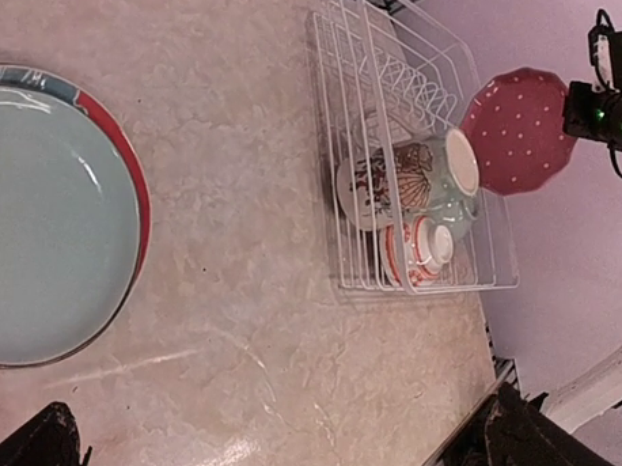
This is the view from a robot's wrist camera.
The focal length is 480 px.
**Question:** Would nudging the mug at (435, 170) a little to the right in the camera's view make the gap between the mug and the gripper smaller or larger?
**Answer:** larger

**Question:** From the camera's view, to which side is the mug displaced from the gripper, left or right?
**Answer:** right

